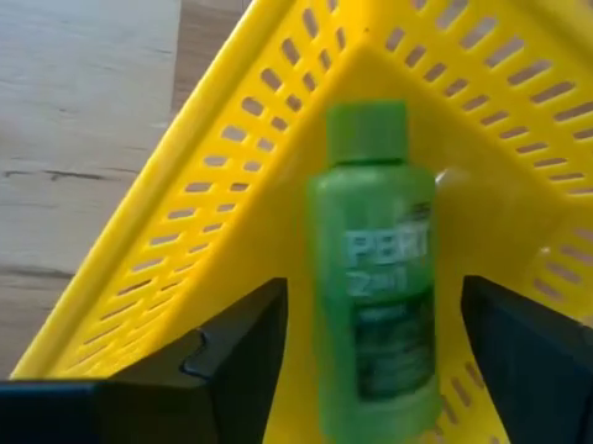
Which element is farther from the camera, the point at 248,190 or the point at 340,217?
the point at 248,190

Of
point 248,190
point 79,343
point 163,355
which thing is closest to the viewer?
point 163,355

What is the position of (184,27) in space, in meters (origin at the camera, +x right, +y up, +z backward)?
(-0.033, 0.058, -0.124)

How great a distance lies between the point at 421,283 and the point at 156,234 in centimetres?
6.1

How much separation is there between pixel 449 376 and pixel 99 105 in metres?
0.143

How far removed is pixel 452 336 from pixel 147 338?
0.097 m

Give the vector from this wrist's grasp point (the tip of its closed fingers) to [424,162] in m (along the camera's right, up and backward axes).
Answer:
(0.016, 0.037, -0.012)

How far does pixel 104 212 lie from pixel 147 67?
48mm

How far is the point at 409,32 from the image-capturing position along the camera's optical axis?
3.86 inches

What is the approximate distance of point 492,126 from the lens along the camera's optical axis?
112 mm

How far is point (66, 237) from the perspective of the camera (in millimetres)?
139

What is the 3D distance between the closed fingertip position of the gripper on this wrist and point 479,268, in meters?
0.040

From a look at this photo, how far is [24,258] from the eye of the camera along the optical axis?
0.141 m

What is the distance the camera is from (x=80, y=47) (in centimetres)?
12.7

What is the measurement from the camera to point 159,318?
0.413ft

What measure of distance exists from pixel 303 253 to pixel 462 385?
0.219 ft

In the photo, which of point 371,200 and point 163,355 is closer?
point 163,355

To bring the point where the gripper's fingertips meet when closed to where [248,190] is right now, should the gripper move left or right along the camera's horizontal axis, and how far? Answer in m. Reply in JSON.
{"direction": "left", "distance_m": 0.037}

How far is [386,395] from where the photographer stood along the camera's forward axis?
3.77 inches

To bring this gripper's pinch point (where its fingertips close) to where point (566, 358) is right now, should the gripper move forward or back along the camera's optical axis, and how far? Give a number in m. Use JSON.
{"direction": "back", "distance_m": 0.048}

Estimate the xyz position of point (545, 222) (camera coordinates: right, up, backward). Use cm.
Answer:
(8.0, 0.0, -12.0)

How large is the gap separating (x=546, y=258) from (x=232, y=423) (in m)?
0.107

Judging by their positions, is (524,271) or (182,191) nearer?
(182,191)

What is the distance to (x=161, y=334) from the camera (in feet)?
0.435

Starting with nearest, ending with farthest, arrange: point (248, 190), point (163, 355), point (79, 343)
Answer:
1. point (163, 355)
2. point (79, 343)
3. point (248, 190)

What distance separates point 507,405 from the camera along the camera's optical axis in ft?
0.258

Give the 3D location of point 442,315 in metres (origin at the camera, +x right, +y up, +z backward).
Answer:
(0.049, -0.031, -0.128)
